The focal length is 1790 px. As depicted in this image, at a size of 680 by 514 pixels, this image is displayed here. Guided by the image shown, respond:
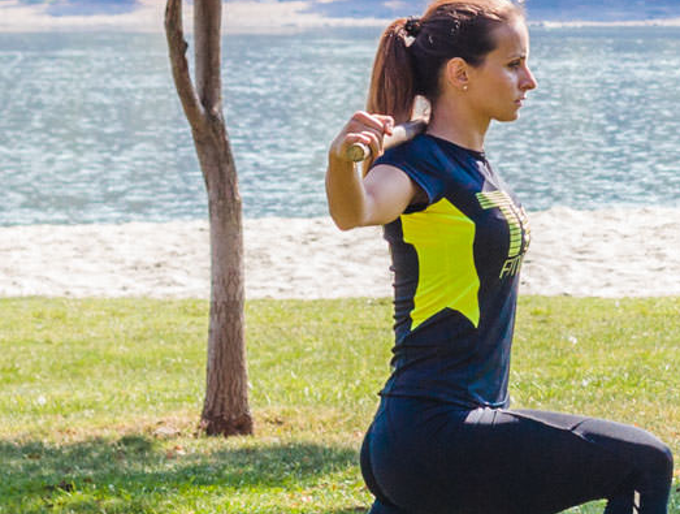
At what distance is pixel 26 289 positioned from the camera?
2338 cm

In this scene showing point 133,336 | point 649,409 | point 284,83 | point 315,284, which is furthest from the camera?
point 284,83

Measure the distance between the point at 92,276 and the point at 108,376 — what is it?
9.15m

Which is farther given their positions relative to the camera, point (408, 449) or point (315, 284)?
point (315, 284)

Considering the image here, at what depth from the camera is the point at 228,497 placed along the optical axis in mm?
9458

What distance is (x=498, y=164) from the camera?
41.4 metres

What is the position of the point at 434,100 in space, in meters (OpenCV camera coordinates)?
(0.25, -0.41, 4.68)

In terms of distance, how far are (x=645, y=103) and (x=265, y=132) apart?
1664 cm

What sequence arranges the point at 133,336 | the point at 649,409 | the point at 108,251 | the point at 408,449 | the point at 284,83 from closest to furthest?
the point at 408,449 → the point at 649,409 → the point at 133,336 → the point at 108,251 → the point at 284,83

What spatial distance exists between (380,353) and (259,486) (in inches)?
232

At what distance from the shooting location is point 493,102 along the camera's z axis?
4.65 m

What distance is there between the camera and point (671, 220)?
28.6 m

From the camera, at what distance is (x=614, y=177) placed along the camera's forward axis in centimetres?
3977

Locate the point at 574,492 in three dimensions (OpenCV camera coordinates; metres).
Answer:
(0.59, 0.59, 4.51)

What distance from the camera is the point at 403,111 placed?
4.70 metres

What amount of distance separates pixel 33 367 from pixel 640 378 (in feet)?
17.9

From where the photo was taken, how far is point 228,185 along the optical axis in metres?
11.8

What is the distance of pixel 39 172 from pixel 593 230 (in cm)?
1973

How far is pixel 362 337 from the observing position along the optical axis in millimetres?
16754

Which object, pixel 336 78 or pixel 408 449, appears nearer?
pixel 408 449

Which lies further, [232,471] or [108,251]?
[108,251]

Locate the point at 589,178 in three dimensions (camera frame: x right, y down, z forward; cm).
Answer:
(555, -173, 3961)

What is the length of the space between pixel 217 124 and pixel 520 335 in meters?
5.46
